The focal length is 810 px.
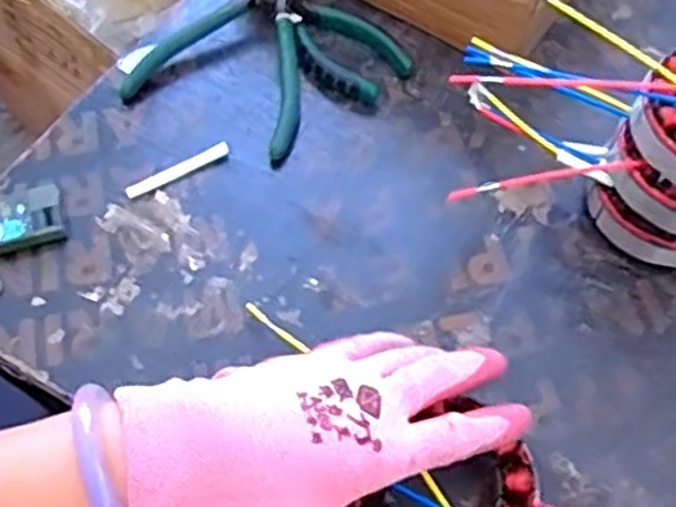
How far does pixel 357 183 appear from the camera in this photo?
49.5cm

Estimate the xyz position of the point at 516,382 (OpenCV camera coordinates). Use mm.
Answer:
(94, 68, 428)

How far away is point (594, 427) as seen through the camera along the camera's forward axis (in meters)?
0.42

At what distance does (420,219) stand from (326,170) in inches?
2.64

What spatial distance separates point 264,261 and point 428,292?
9.5cm

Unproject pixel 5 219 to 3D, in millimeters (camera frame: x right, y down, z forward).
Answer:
(-190, -20, 459)

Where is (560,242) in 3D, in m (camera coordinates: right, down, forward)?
(0.130, -0.006, 0.474)

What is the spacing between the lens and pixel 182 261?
1.519 ft

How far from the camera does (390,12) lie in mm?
555

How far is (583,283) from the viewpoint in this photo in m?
0.46

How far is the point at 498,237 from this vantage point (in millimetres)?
474

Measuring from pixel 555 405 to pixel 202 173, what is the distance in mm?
245

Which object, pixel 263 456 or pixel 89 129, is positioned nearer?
pixel 263 456

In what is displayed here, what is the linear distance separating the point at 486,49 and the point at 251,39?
0.17 metres

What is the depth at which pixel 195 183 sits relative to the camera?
1.605ft

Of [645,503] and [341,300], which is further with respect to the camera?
[341,300]

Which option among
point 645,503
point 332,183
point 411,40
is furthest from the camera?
point 411,40

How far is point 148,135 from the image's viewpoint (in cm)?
50.5

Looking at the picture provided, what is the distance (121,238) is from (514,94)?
0.27 m

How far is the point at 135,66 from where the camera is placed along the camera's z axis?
0.52m

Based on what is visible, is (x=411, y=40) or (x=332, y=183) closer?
(x=332, y=183)

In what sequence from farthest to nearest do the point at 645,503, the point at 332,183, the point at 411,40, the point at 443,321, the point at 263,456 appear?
the point at 411,40 → the point at 332,183 → the point at 443,321 → the point at 645,503 → the point at 263,456

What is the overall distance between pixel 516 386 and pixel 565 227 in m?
0.11
